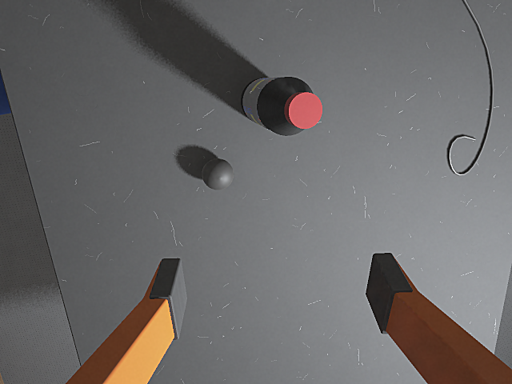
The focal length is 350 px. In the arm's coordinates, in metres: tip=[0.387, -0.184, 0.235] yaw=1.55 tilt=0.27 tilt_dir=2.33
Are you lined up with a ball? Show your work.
Ball: pixel (218, 174)
Going straight down, the gripper lands at: (212, 150)
Offset right in the image ≈ 0.001 m
Offset up in the image ≈ -0.021 m
Image right, in the arm's axes = (cos(yaw), sin(yaw)) = (cos(1.55), sin(1.55)) = (0.021, 1.000)
Image up, in the arm's axes = (-sin(yaw), cos(yaw)) = (-1.000, 0.021)
Move = offset right * image right + offset up * image up = 0.001 * (0.021, 1.000) + (-0.021) * (-1.000, 0.021) = (0.021, 0.001) m
Goal = tip + move = (0.387, -0.184) + (0.021, 0.001) = (0.408, -0.183) m
Distance to move = sqrt(0.021^2 + 0.001^2) = 0.021 m
Lined up (within 0.02 m)? 0.021 >= 0.02, so no
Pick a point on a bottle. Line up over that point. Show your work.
Bottle: pixel (281, 105)
Going straight down, the gripper lands at: (212, 150)
Offset right in the image ≈ 0.052 m
Offset up in the image ≈ 0.063 m
Image right, in the arm's axes = (cos(yaw), sin(yaw)) = (cos(1.55), sin(1.55)) = (0.021, 1.000)
Image up, in the arm's axes = (-sin(yaw), cos(yaw)) = (-1.000, 0.021)
Move = offset right * image right + offset up * image up = 0.052 * (0.021, 1.000) + 0.063 * (-1.000, 0.021) = (-0.062, 0.053) m
Goal = tip + move = (0.387, -0.184) + (-0.062, 0.053) = (0.325, -0.131) m
Distance to move = sqrt((-0.062)^2 + 0.053^2) = 0.082 m
Lined up already (within 0.02 m)? 0.082 >= 0.02, so no
